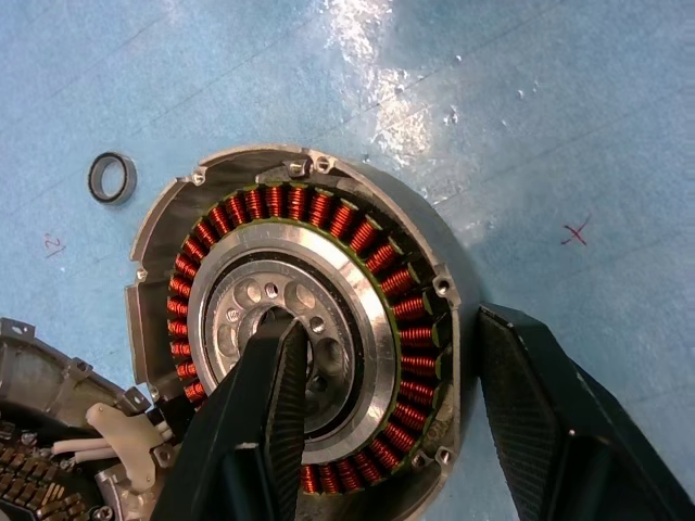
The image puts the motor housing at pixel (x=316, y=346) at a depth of 9.8 cm.
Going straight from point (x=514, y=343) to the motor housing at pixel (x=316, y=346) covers 4.2 cm.
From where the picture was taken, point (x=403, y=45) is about 12.2 cm away.
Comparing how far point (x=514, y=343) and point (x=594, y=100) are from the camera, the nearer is point (x=514, y=343).
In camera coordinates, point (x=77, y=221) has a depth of 16.5 cm.
